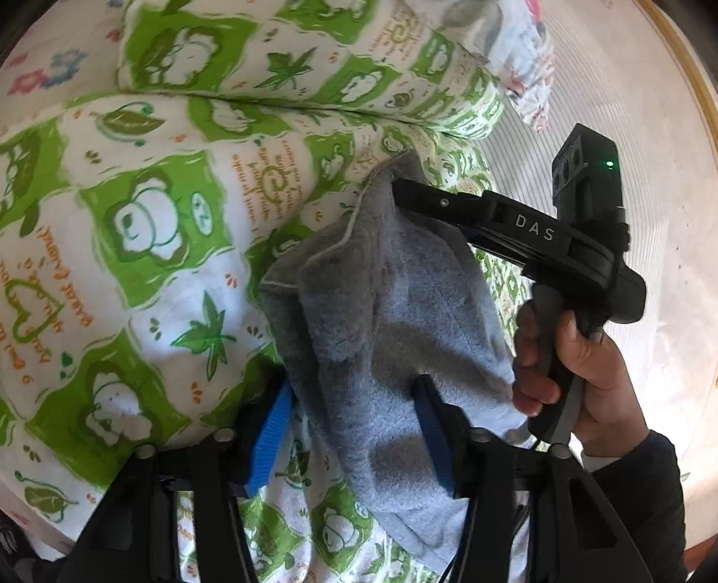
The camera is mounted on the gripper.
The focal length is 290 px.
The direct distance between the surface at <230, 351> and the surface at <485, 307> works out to 15 centimetres.
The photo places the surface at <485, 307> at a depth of 17 centimetres.
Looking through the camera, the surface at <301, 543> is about 9 centimetres away.
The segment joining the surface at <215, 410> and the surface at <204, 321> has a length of 3 centimetres.
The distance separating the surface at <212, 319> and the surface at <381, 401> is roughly 8 centimetres.
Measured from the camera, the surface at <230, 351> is 10 centimetres away.
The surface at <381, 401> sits 12 centimetres from the camera.
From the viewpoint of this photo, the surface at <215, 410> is 9 centimetres away.
